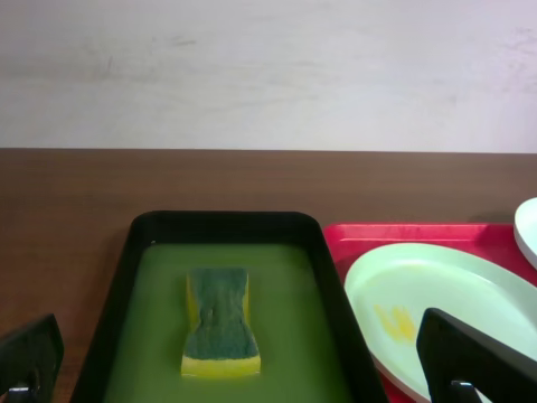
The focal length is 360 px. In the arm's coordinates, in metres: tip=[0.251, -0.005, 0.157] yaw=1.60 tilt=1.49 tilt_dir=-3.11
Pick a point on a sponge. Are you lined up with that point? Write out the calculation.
Sponge: at (220, 320)
Going straight down, the gripper lands: below the picture
Offset right in the picture: about -0.010 m
Offset up in the picture: about 0.125 m
Picture right, in the arm's axes = (cos(yaw), sin(yaw)) = (cos(1.60), sin(1.60)) = (-0.029, 1.000)
Picture up, in the arm's axes = (-sin(yaw), cos(yaw)) = (-1.000, -0.029)
Move = offset right * picture right + offset up * picture up = -0.010 * (-0.029, 1.000) + 0.125 * (-1.000, -0.029) = (-0.125, -0.014) m
Goal = tip + move = (0.251, -0.005) + (-0.125, -0.014) = (0.126, -0.019) m
Distance to move = sqrt((-0.125)^2 + (-0.014)^2) = 0.126 m
Lined up (within 0.02 m)? 0.126 >= 0.02, so no
